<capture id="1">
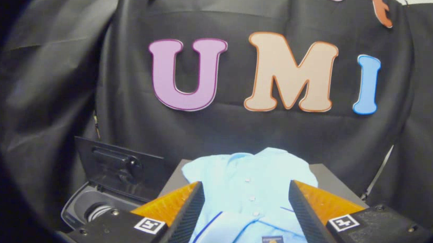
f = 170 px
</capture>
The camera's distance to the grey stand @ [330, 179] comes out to 11.9 inches.
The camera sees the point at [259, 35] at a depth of 19.3 inches.
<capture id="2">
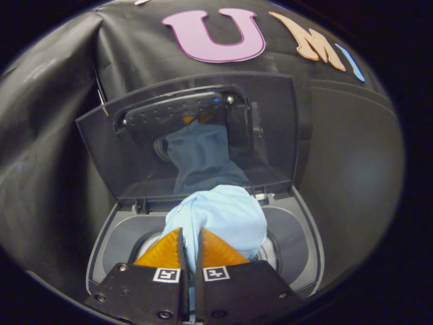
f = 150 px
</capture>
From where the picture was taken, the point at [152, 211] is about 9.8 inches away.
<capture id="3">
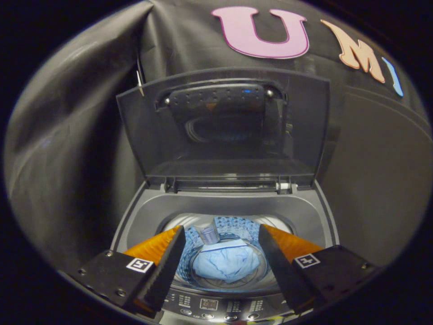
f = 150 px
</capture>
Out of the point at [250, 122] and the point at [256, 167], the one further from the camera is the point at [256, 167].
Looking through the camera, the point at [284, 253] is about 3.0 inches away.
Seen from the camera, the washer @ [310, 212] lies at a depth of 8.3 inches.
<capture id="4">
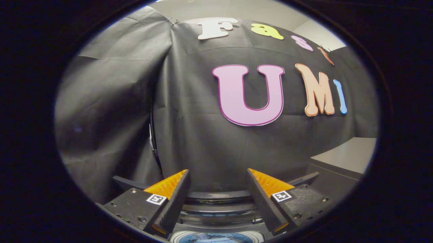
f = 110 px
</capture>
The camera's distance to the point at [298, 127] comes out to 15.9 inches.
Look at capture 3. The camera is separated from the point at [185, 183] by 11.3 inches.
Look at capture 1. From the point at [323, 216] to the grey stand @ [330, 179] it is 12.1 inches.
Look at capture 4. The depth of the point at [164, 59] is 13.5 inches.
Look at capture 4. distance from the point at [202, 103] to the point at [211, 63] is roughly 8.6 inches
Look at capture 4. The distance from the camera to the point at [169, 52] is 14.0 inches.
